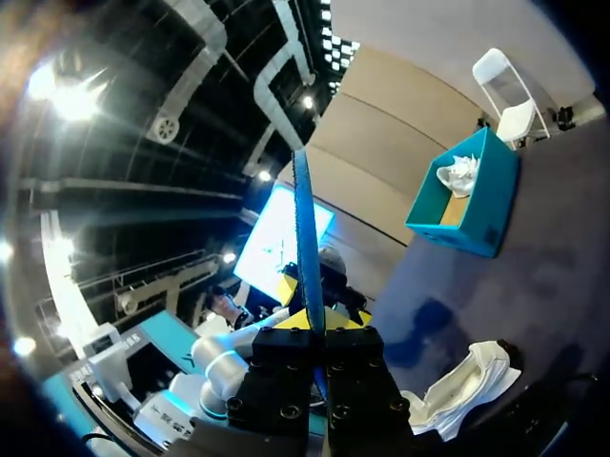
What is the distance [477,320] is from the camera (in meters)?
0.301

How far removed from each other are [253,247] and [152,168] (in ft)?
9.815

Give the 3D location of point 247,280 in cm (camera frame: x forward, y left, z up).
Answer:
(194.1, 73.6, -47.5)

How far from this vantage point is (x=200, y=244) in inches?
193.11

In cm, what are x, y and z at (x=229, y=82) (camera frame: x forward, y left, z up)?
(312.4, 195.9, 332.7)

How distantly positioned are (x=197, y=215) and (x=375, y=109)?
180.24 inches

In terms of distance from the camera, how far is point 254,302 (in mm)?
2467

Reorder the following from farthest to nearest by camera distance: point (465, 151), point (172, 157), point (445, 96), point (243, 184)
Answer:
point (243, 184)
point (172, 157)
point (445, 96)
point (465, 151)

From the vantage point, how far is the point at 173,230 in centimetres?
386.2

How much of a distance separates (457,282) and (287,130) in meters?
6.194

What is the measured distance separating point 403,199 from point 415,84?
150.4cm

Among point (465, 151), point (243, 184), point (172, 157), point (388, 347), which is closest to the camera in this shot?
point (465, 151)

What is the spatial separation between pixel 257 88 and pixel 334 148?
337.0cm

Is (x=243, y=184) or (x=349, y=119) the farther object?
(x=243, y=184)

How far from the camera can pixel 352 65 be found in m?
1.825

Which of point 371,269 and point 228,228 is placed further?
point 228,228

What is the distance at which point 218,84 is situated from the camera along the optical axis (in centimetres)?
294.0

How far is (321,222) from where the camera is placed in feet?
6.336

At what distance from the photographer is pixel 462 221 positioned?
1.110 feet

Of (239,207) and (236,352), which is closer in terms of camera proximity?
(236,352)

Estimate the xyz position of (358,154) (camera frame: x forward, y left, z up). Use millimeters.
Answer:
(2196, -469, 935)

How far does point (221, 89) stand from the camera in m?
3.086

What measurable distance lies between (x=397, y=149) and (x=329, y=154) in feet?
2.721
